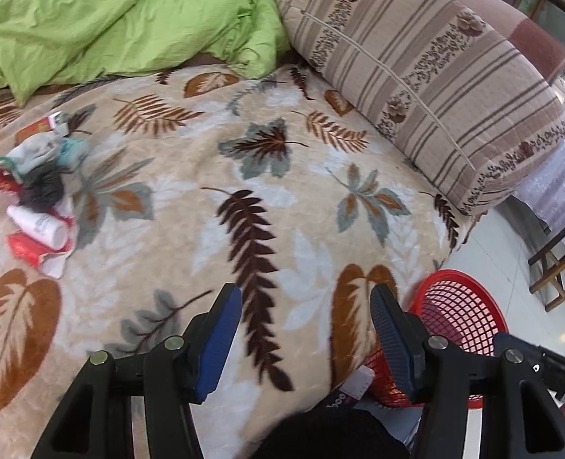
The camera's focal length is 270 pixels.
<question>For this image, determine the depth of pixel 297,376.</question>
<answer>Looks like 22 cm.</answer>
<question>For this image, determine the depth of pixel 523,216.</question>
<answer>Looks like 165 cm.</answer>
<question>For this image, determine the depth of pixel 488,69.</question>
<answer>Looks like 32 cm.</answer>
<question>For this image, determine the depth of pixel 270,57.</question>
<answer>Looks like 57 cm.</answer>
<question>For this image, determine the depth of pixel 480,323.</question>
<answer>Looks like 34 cm.</answer>
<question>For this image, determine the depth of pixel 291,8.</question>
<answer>Looks like 55 cm.</answer>
